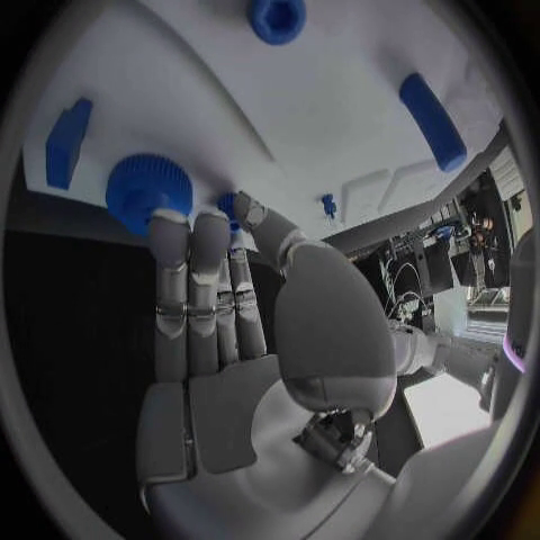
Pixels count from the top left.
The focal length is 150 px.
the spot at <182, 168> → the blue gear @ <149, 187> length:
0.9 in
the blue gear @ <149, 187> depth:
2.6 in
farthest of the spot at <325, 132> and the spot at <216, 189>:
The spot at <216, 189>
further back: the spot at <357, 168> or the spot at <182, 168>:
The spot at <357, 168>
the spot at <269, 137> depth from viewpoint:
3.0 in
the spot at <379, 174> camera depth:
4.6 in
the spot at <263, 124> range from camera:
2.7 in
